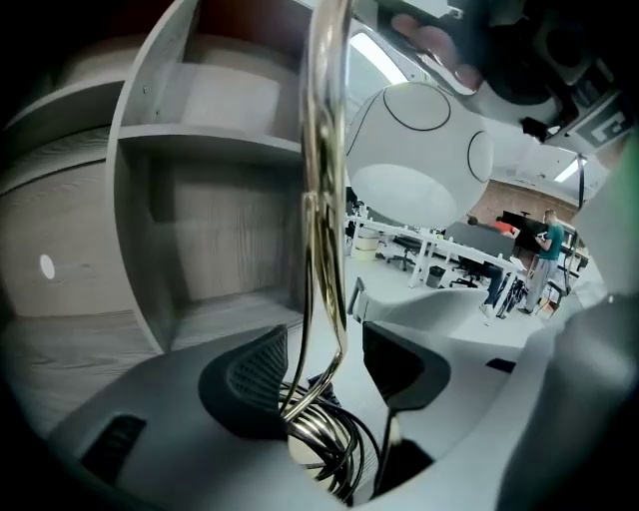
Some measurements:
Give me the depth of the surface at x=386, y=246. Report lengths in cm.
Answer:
344.9 cm
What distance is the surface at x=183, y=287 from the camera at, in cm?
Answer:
22.8 cm
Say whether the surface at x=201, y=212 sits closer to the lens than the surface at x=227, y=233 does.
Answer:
yes
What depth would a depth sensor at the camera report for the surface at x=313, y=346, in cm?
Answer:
22.3 cm
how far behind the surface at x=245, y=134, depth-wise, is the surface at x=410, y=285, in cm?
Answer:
185.6 cm
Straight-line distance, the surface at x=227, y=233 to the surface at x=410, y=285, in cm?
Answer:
233.4 cm
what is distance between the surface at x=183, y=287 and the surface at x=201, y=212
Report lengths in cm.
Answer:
15.1 cm
